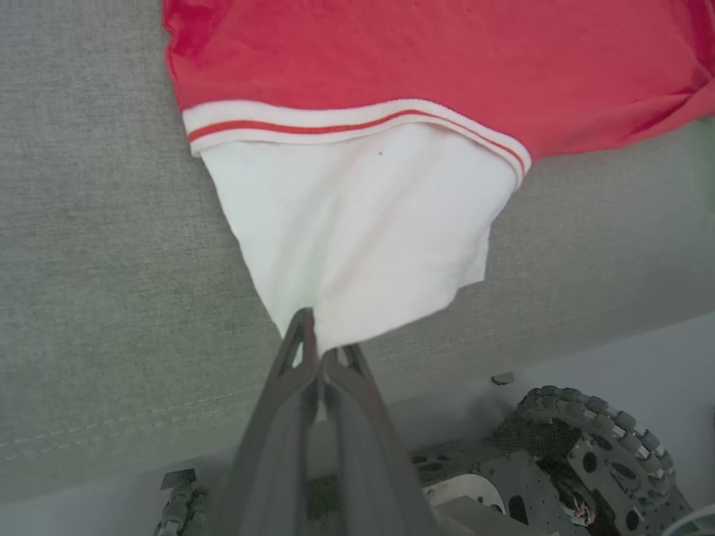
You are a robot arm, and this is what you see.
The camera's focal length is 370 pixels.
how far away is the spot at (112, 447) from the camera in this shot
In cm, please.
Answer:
15.6 centimeters
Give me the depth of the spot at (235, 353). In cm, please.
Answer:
16.9 centimeters
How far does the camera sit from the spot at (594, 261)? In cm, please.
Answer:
25.8 centimeters
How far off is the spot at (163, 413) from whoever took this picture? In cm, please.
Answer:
16.2 centimeters
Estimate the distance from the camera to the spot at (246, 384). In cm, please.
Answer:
17.4 centimeters
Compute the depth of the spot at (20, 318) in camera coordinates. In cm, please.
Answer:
13.8 centimeters
